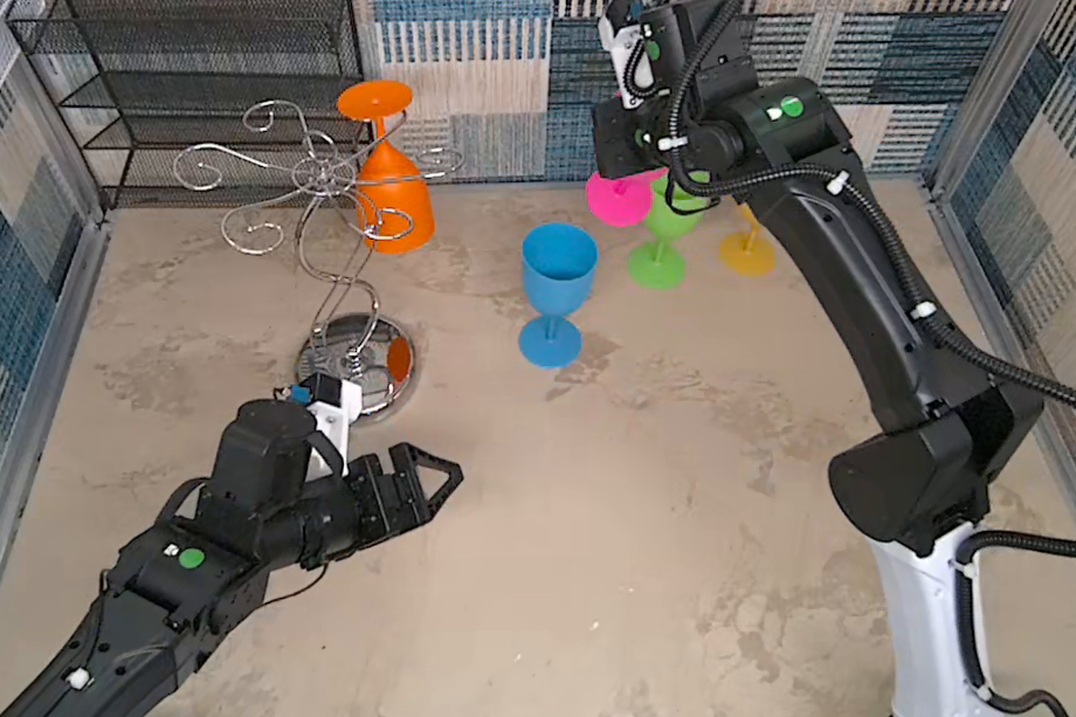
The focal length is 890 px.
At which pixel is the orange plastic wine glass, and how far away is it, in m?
(395, 207), 0.936 m
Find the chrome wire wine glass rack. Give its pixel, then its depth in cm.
(328, 184), 79.7 cm
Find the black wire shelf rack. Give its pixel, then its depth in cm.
(178, 74), 112.2 cm
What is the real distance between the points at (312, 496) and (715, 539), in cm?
45.4
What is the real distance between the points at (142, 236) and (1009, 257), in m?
1.150
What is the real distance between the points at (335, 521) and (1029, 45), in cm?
100.4
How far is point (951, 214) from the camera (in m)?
1.275
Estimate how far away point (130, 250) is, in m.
1.191
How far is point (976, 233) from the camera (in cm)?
122.7
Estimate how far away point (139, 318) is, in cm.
110.5
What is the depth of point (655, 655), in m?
0.842
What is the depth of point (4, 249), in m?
1.051
